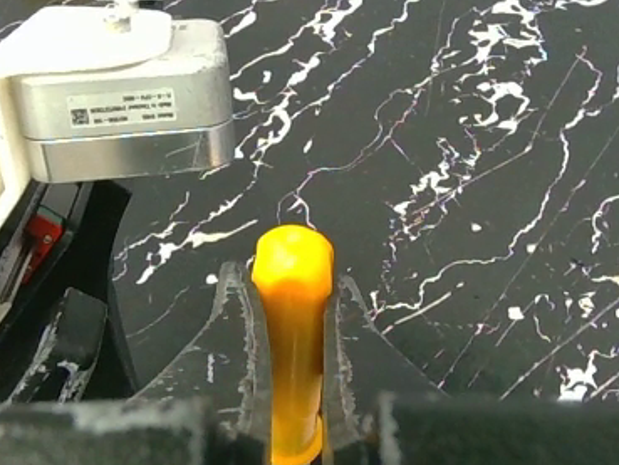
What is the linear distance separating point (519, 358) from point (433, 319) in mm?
38

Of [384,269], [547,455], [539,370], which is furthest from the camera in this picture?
[384,269]

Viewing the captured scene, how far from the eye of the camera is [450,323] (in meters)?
0.279

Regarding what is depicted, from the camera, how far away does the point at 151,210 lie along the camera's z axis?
0.340m

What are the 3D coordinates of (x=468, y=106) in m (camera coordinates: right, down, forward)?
(0.088, -0.070, 0.362)

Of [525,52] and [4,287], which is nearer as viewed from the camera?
[4,287]

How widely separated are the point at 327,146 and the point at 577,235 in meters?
0.135

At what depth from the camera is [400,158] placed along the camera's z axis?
1.126 ft

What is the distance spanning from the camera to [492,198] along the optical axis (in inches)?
12.54

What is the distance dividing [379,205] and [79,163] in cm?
21.0

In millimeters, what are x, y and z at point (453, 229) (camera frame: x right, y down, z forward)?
(68, -2, 310)

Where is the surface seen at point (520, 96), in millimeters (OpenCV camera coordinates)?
(118, -76, 363)

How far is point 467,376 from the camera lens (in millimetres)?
263

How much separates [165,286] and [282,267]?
0.198m

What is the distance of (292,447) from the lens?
0.153 metres

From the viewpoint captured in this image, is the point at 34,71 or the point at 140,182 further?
the point at 140,182

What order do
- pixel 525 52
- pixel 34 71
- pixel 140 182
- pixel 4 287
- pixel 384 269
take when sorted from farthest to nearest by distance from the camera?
pixel 525 52, pixel 140 182, pixel 384 269, pixel 4 287, pixel 34 71

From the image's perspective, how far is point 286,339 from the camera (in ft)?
0.419

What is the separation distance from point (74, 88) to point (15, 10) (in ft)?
1.389

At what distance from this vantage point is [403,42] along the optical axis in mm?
406

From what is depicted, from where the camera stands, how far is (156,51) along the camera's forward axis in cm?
12.7

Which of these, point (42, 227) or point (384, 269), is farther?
point (384, 269)

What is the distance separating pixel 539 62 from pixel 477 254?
5.79 inches
